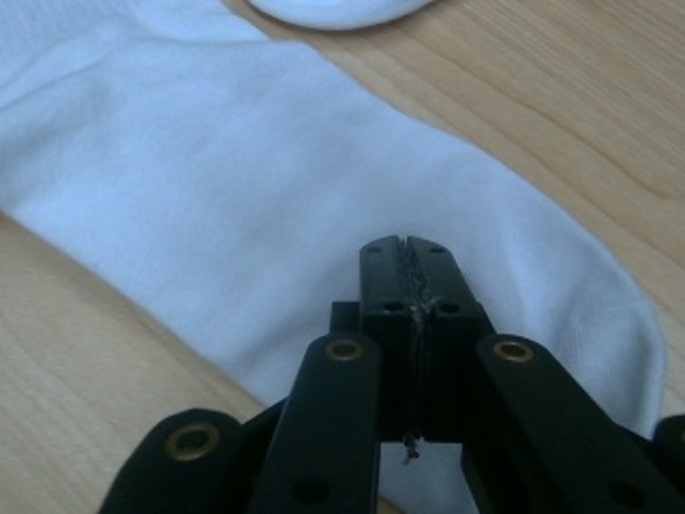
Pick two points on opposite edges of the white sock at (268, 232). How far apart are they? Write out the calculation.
Actual size ≈ 8.2 cm
Endpoints: (198, 349), (357, 85)
Size in pixels = √((357 − 198)² + (349 − 85)²) = 308 px
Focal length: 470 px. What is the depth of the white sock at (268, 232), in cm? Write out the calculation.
Depth = focal length × actual size / size in pixels = 470 × 8.2 / 308 = 12.5 cm
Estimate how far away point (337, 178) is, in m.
0.108
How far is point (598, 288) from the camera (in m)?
0.098
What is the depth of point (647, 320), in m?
0.101
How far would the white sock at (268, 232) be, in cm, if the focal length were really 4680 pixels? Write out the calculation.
Depth = focal length × actual size / size in pixels = 4680 × 8.2 / 308 = 124.6 cm
